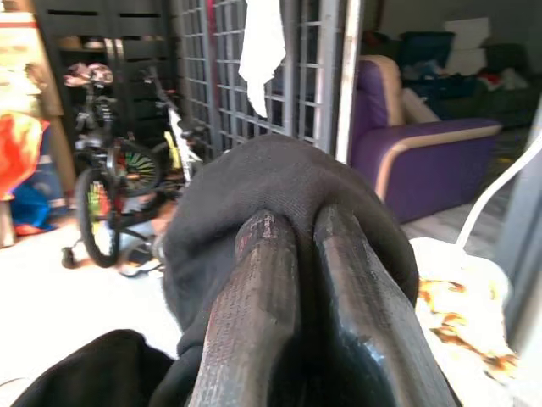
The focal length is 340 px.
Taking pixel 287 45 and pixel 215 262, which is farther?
pixel 287 45

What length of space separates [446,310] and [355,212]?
375mm

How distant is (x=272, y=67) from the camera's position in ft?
4.01

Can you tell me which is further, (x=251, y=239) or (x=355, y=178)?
(x=355, y=178)

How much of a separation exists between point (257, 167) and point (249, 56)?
4.194 feet

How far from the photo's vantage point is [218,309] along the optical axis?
0.205 feet

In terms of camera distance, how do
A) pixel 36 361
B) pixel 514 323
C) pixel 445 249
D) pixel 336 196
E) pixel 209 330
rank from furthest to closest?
pixel 36 361 > pixel 514 323 > pixel 445 249 > pixel 336 196 > pixel 209 330

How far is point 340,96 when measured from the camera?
1.24m

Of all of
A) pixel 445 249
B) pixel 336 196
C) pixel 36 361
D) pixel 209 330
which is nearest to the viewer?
pixel 209 330

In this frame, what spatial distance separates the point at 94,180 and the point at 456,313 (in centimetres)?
142.0

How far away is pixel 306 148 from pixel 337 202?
2.8 cm

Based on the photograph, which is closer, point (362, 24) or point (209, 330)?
point (209, 330)

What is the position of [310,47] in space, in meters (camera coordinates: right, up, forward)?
(0.131, 0.510, 1.165)

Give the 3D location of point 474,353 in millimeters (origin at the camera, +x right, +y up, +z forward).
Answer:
(216, -166, 364)

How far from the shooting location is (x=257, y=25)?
116.2 centimetres

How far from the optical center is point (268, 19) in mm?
1123

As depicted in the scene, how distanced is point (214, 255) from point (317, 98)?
118.1cm

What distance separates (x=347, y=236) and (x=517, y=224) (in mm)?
798

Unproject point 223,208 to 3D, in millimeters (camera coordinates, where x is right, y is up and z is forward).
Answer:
(-15, -3, 108)

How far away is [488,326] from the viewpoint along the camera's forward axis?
391 mm

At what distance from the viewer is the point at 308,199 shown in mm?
91

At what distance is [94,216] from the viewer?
56.59 inches

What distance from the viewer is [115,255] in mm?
1488
